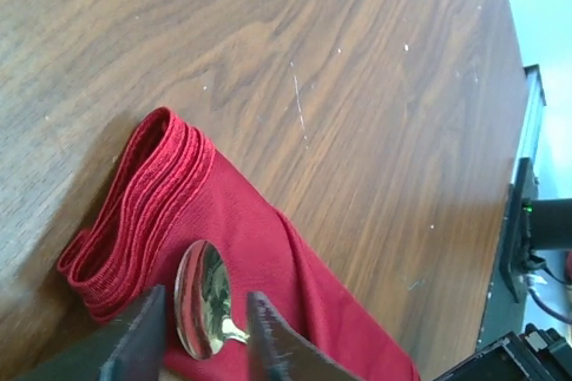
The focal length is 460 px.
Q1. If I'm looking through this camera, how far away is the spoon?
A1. around 15.4 centimeters

